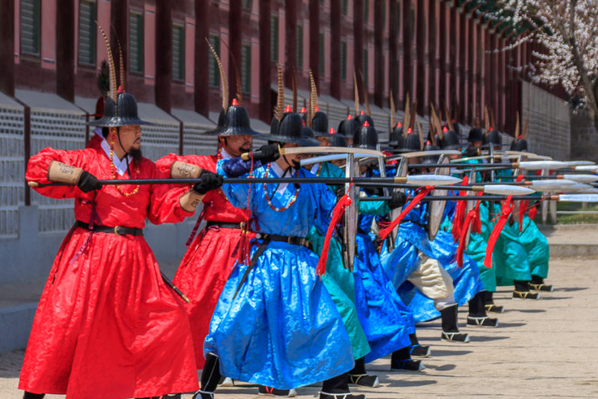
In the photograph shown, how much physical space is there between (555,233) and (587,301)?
22986mm

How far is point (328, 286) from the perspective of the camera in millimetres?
15170

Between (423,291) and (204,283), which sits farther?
(423,291)

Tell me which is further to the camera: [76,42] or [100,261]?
[76,42]

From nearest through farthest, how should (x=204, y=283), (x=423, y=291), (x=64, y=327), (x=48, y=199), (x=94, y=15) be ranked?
(x=64, y=327)
(x=204, y=283)
(x=423, y=291)
(x=48, y=199)
(x=94, y=15)

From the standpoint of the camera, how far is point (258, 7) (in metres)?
47.4

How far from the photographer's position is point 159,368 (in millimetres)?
14476

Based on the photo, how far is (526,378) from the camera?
17.7 m

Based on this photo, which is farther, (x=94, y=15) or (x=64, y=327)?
(x=94, y=15)

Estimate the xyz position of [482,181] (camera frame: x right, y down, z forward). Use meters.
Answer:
(1.88, -0.19, 26.59)

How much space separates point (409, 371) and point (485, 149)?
1401 cm

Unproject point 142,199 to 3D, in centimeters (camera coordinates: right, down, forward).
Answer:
(-90, 0, 1489)

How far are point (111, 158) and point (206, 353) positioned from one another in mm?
1262

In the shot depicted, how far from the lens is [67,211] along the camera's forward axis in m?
29.7

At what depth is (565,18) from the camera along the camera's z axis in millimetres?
68493

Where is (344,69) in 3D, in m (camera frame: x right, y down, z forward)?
(1.04, -2.96, 58.94)

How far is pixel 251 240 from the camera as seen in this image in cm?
1525

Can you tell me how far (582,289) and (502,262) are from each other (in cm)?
379

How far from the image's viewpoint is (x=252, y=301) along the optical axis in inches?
581

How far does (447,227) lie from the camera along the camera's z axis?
24168 millimetres

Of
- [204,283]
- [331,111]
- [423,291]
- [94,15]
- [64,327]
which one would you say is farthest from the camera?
[331,111]

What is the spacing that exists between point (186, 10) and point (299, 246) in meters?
25.9

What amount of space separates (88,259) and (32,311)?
256 inches
